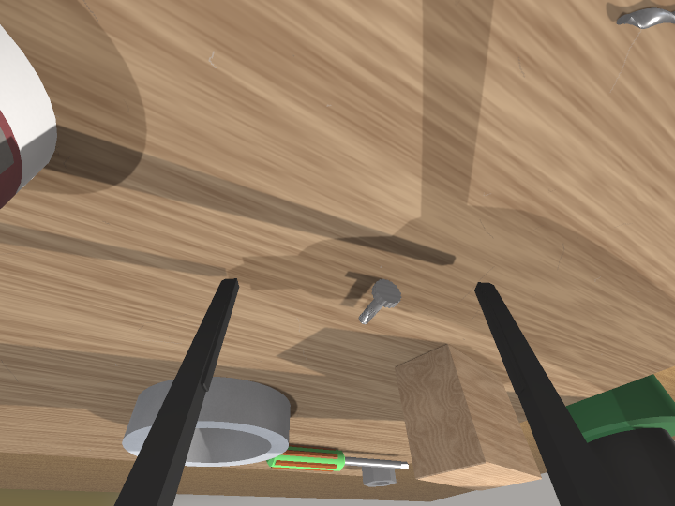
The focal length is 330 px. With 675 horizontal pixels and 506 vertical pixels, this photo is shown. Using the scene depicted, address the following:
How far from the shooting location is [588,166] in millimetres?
102

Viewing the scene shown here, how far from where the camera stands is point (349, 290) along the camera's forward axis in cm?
13.9

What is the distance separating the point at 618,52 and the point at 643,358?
0.694ft

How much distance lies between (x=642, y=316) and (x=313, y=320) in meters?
0.169

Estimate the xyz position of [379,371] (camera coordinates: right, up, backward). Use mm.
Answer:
(25, -71, -198)

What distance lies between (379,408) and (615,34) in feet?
0.775

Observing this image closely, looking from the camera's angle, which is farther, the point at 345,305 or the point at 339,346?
the point at 339,346

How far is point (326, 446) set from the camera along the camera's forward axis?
0.306 m

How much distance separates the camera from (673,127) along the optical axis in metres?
0.094

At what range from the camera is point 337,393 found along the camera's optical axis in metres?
0.218

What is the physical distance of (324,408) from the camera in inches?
9.28

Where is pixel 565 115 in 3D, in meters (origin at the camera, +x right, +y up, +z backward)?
(0.062, 0.037, -0.090)

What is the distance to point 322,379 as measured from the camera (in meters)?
0.202

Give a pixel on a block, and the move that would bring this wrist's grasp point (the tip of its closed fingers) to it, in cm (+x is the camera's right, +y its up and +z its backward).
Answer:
(461, 423), offset (5.0, -6.7, -2.7)

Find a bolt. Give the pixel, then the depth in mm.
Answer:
[382, 297], 128 mm

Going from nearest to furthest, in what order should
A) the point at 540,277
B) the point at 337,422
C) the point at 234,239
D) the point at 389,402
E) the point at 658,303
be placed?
1. the point at 234,239
2. the point at 540,277
3. the point at 658,303
4. the point at 389,402
5. the point at 337,422

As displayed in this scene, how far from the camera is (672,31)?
0.077 m

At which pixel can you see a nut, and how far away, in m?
(378, 476), 0.352 m

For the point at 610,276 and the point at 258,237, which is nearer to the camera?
the point at 258,237

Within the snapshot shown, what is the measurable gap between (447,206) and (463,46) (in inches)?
1.87

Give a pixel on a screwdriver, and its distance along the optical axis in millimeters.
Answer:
(325, 460), 296 millimeters
